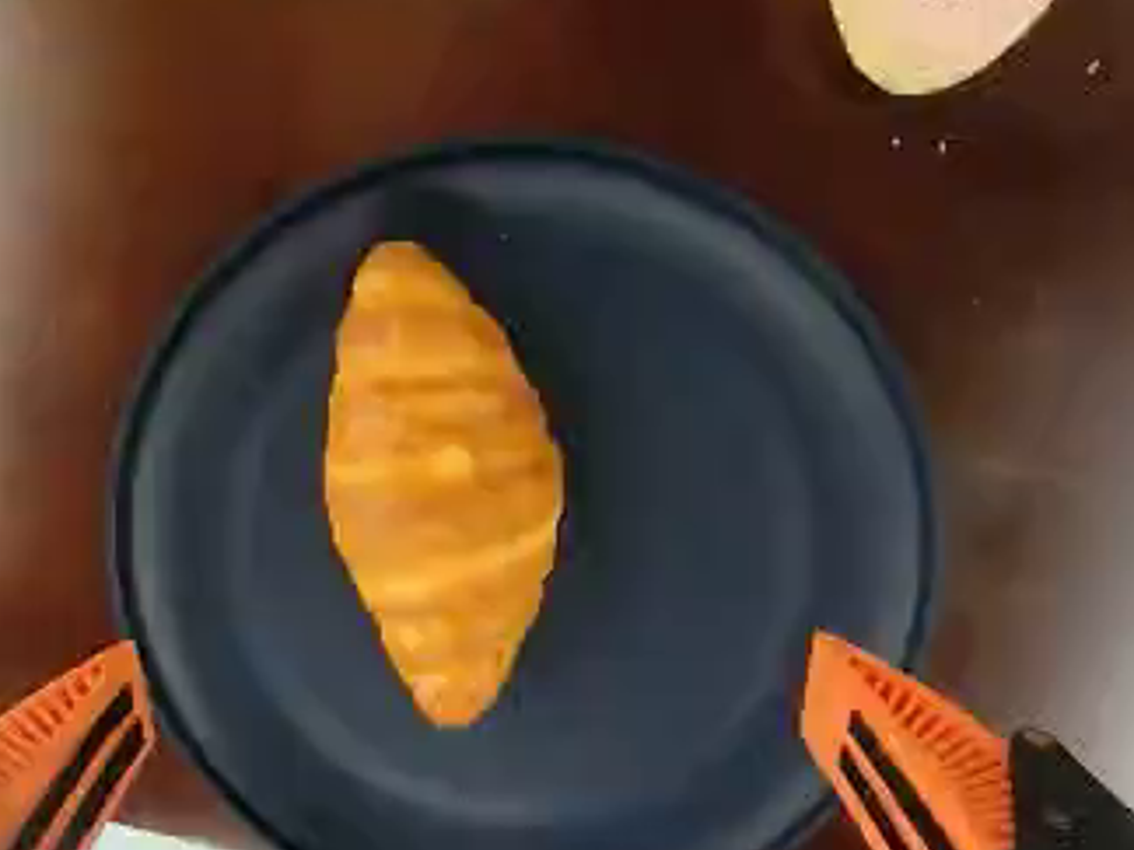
(1) What's the span of the golden-brown ridged croissant along its longest direction? No need to be exact.
Solution: 136 mm
(2) Across, is the golden-brown ridged croissant bigger than 100 mm?
Solution: no
(3) Checking: how far is the black plate at (733, 421) from the golden-brown ridged croissant at (446, 473)? No need to be exact.
Solution: 93 mm
